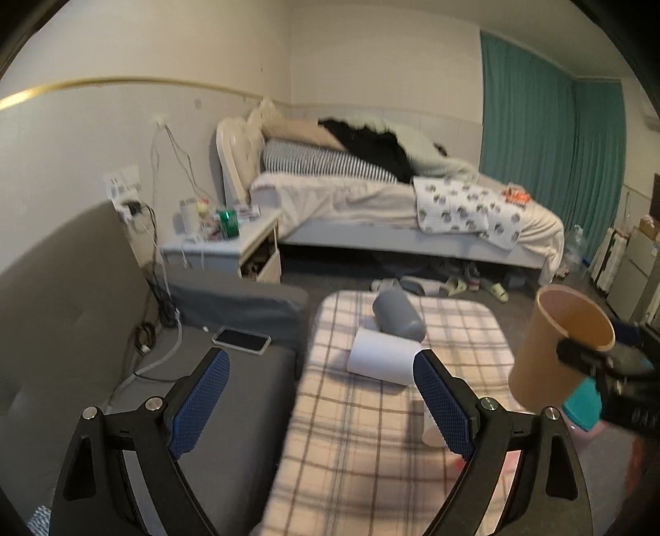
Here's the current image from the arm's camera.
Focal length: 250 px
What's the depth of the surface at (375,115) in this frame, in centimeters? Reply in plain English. Along the camera's viewing axis, the surface at (375,115) is 214.4 centimeters out.
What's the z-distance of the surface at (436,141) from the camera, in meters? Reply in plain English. The estimated depth of the surface at (436,141) from the camera is 2.163 meters.
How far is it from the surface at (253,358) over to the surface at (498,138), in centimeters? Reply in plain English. The 3D distance between the surface at (253,358) and the surface at (498,138) comes to 312.4 centimeters.
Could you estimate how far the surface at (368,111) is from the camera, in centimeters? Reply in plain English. From where the picture was taken, the surface at (368,111) is about 213.0 centimeters away.
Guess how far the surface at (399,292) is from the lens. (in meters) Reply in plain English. The surface at (399,292) appears at a camera distance of 0.455 meters.
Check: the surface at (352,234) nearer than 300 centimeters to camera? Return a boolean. true
